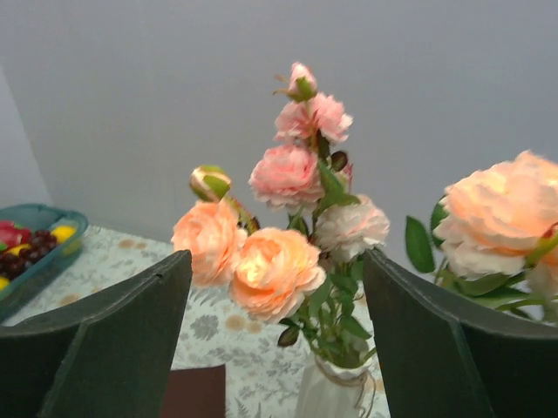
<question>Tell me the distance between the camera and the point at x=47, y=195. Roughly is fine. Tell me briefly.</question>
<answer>The camera is 38 inches from the point at x=47, y=195.</answer>
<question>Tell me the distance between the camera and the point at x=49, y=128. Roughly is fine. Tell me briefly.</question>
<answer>The camera is 33 inches from the point at x=49, y=128.</answer>
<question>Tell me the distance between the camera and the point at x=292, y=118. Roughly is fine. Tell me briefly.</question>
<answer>The camera is 12 inches from the point at x=292, y=118.</answer>
